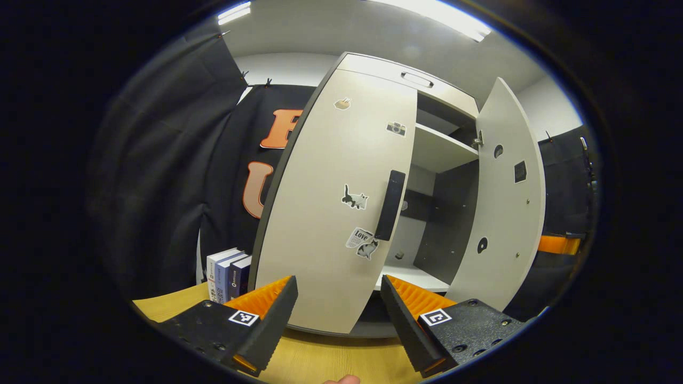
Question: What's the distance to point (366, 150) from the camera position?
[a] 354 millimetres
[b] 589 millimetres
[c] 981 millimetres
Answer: a

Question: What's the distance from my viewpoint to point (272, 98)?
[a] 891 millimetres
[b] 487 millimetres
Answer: a

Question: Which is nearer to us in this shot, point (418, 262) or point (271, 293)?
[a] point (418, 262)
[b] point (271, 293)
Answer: b

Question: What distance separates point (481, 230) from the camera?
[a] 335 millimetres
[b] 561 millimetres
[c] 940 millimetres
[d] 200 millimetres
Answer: a

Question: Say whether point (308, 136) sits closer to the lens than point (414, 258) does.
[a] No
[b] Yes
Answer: b

